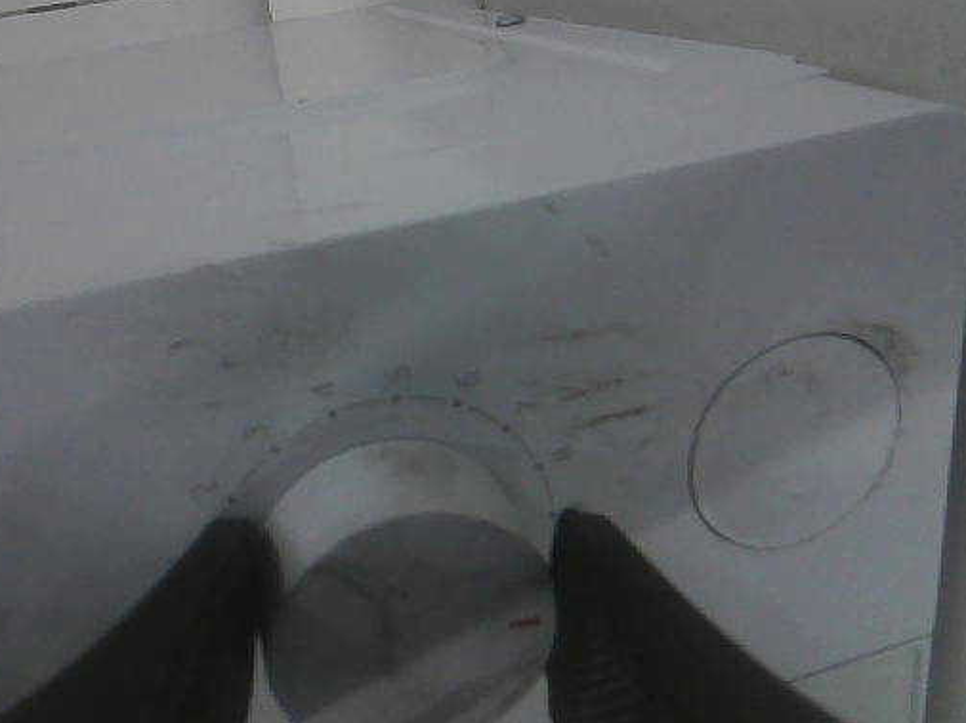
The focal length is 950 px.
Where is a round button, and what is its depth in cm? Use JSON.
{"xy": [795, 435], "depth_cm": 14.2}
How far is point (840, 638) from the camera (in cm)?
16.0
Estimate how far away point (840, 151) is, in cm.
12.8
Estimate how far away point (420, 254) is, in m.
0.12
